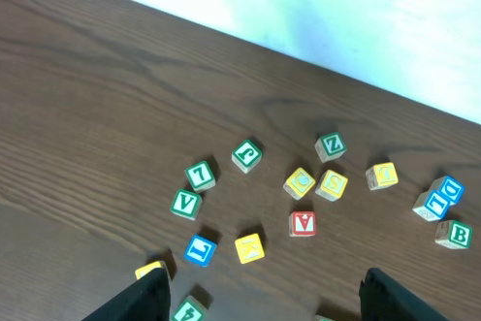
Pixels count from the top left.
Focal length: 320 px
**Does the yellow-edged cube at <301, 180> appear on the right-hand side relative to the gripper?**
Yes.

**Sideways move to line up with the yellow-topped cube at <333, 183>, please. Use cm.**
9.3 cm to the right.

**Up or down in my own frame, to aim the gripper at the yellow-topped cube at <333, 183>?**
Down.

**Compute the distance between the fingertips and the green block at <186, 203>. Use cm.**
About 31.6 cm.

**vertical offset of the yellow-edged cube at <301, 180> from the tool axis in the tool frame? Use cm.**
11.9 cm down.

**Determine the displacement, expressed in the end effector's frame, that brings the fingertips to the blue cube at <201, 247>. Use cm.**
7.5 cm to the left, 17.7 cm down and 23.5 cm forward.

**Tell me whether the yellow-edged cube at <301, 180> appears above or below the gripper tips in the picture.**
Above.

